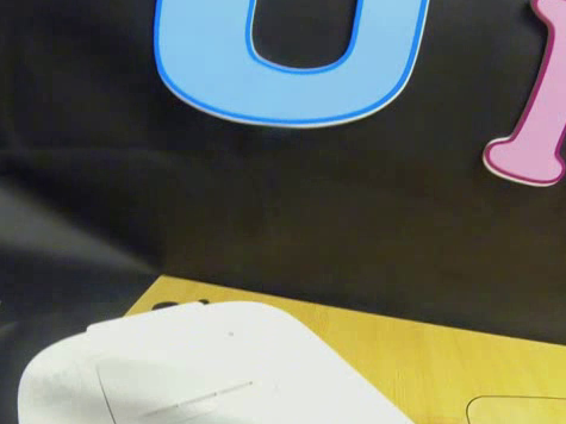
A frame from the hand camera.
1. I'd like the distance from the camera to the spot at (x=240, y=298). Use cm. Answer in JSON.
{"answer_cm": 61}
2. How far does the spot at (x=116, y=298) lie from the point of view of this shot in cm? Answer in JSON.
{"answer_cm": 63}
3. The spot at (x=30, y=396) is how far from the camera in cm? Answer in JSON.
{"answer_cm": 17}
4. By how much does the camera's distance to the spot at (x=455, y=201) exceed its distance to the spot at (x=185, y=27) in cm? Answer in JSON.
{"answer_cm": 7}
